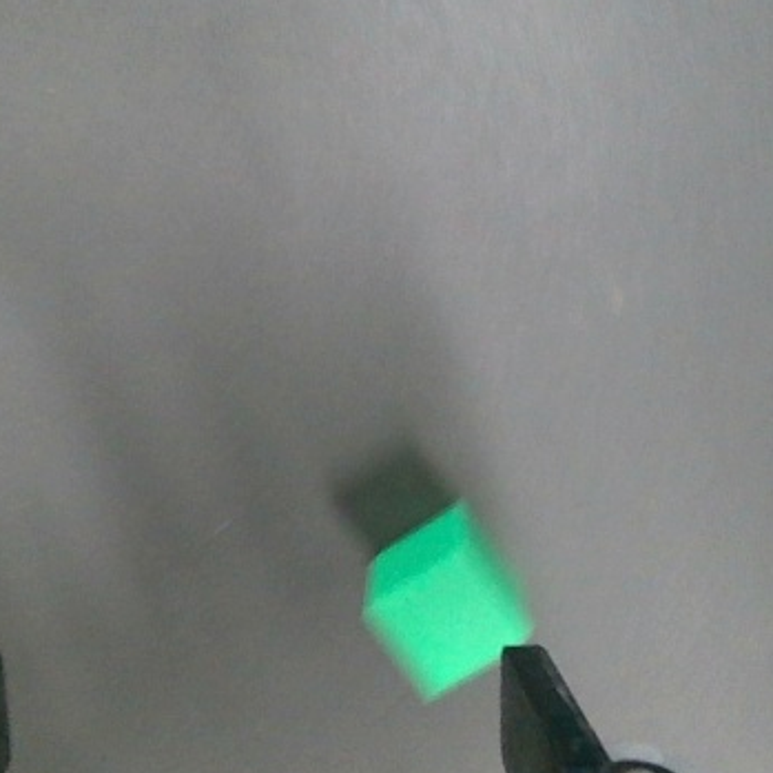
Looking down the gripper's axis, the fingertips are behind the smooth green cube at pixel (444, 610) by 9 cm.
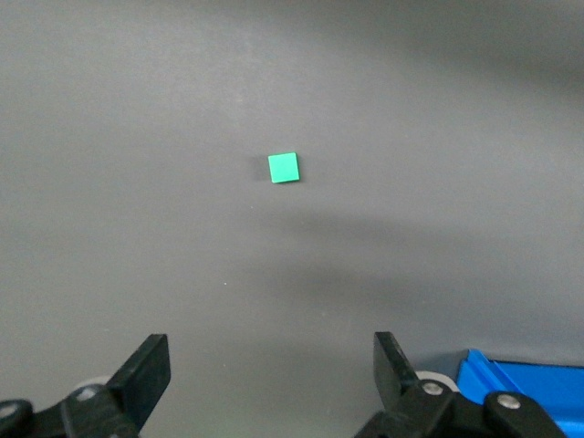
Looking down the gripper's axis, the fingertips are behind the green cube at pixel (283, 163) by 33 cm.
